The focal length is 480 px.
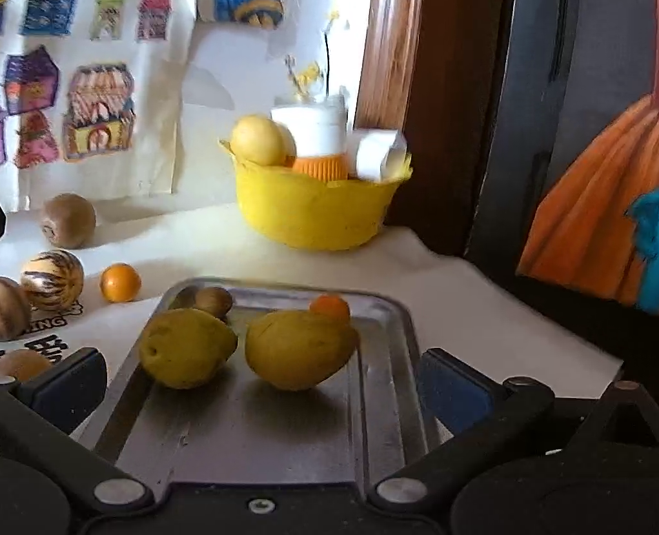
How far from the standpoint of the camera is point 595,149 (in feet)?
2.198

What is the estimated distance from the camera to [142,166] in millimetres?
504

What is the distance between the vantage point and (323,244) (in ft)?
1.646

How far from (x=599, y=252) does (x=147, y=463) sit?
0.759 meters

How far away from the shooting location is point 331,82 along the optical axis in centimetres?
58.1

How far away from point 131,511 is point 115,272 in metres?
0.350

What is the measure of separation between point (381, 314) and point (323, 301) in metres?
0.058

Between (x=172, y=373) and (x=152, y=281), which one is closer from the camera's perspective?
(x=172, y=373)

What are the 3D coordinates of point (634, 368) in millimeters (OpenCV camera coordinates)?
(600, 202, 790)

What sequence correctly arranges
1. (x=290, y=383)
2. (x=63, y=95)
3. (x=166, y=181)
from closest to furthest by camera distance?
(x=290, y=383) → (x=63, y=95) → (x=166, y=181)

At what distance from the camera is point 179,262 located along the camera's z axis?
45.3 centimetres

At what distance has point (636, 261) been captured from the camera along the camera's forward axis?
0.716m

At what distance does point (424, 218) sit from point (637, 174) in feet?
1.245

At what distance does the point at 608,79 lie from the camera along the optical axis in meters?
0.620

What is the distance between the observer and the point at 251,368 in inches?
12.33

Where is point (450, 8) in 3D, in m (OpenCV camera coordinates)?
(0.167, -0.329, 0.546)

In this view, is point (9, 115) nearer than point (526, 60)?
Yes

